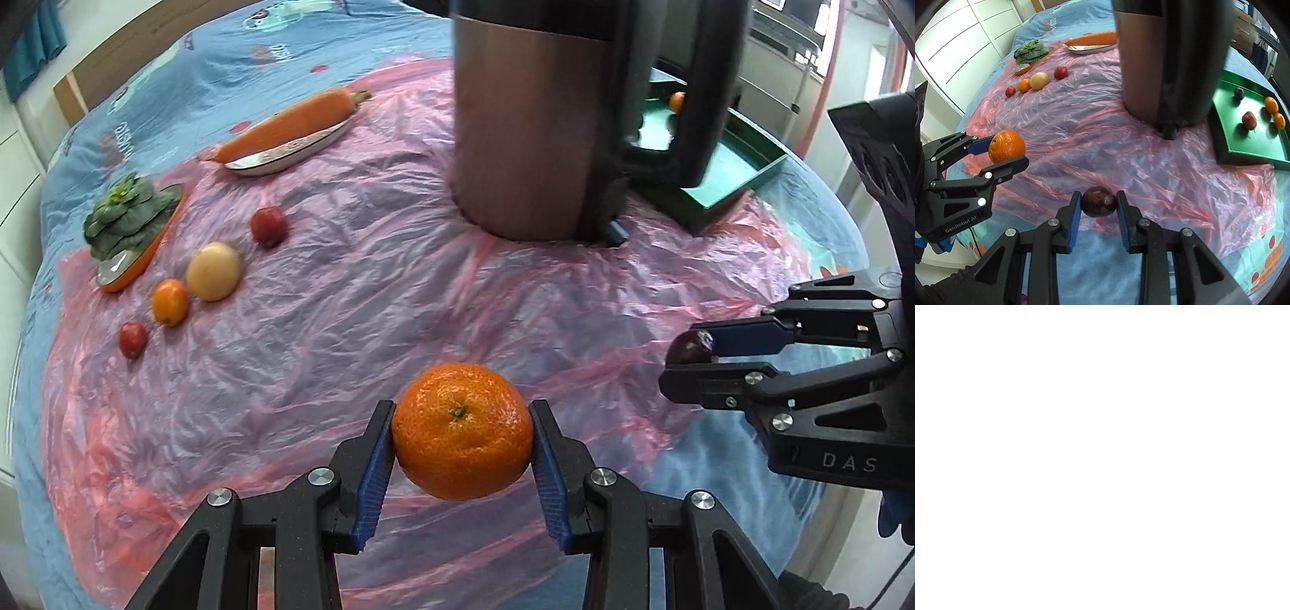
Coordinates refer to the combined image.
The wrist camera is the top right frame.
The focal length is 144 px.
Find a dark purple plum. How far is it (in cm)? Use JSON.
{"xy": [1099, 201], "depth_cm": 10.5}
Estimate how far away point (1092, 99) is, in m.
0.237
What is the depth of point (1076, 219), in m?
0.090
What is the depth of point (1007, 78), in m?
0.411
